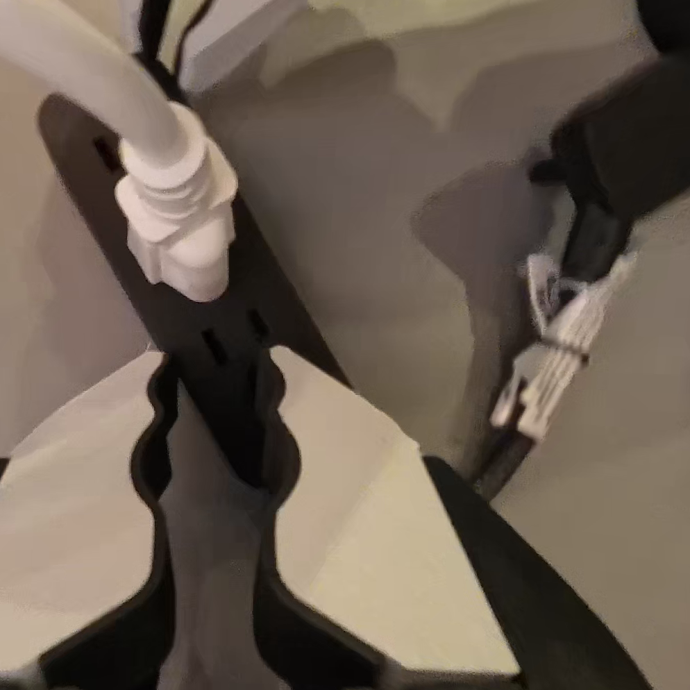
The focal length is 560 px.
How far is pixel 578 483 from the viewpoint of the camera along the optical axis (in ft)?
0.643

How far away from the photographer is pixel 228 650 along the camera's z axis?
150 millimetres

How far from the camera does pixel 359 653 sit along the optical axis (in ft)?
0.205

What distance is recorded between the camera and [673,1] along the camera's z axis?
0.226 metres

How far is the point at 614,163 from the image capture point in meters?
0.170

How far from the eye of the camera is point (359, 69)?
7.74 inches

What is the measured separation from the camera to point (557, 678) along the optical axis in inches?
2.55

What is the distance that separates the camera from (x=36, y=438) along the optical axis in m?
0.085
